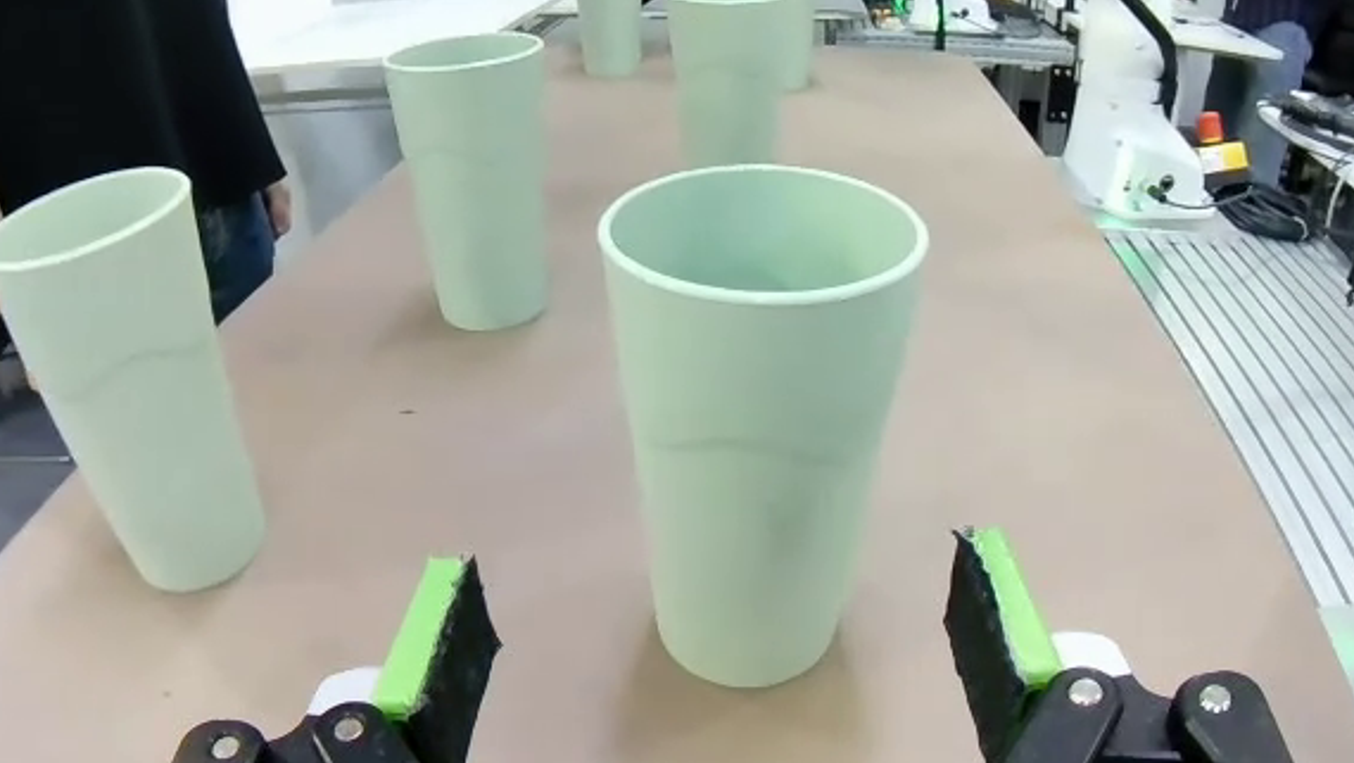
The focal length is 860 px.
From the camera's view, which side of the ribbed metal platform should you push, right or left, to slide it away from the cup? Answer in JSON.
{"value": "left"}
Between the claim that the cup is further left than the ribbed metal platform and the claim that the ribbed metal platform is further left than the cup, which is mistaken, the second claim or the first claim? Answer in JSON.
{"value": "the second claim"}
